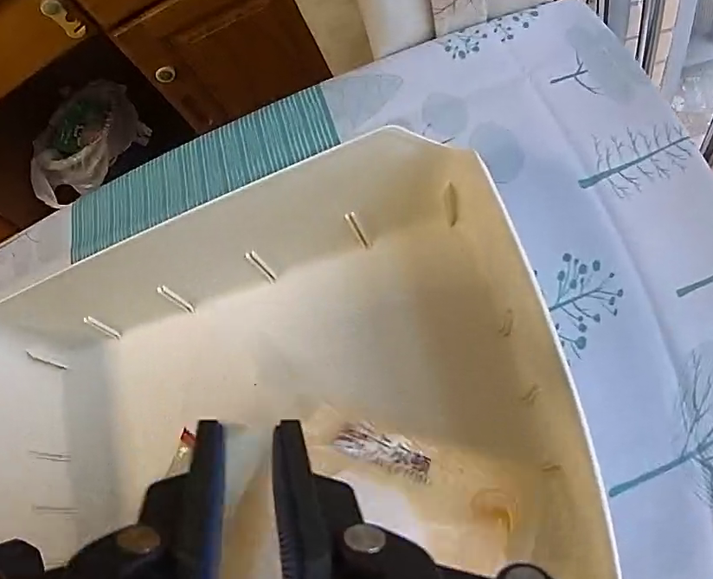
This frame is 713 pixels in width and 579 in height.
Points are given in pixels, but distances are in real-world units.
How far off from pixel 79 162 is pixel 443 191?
1.066 m

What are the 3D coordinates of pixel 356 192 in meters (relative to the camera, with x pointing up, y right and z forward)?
(0.049, 0.001, 0.269)

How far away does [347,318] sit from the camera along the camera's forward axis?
29.9cm

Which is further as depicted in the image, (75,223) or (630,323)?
(75,223)

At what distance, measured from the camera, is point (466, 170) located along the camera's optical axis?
9.47 inches

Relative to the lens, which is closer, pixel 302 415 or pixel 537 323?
pixel 537 323

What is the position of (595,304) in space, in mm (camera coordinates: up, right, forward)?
(-7, 131, 267)

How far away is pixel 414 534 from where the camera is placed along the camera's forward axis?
0.812 feet

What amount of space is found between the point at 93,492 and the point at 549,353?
0.946ft

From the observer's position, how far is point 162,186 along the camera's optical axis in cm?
37.5

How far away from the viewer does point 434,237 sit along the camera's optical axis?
0.983ft

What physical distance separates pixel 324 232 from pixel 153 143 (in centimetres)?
106.0

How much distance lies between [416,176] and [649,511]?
21.1 cm

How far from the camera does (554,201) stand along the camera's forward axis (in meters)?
0.292

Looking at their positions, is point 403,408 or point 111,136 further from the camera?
point 111,136

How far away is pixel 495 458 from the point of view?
25.3 cm

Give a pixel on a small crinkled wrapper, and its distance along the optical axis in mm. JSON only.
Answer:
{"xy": [382, 450], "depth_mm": 269}

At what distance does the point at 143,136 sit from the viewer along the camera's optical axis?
1.166 m
